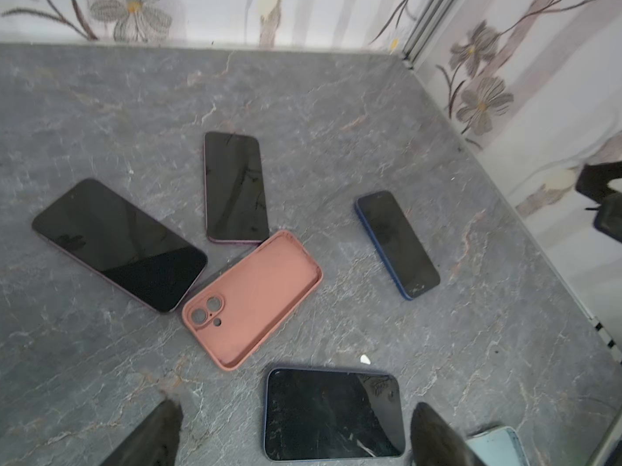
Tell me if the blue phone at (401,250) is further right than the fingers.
Yes
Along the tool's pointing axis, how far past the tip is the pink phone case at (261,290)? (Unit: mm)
202 mm
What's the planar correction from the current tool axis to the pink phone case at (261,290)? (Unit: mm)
34 mm to the left and 94 mm down
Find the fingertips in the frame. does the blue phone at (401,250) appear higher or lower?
Higher
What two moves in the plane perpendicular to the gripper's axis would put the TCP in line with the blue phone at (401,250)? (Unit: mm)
147 mm to the right and 96 mm down
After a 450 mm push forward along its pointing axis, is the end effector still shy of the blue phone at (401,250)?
No
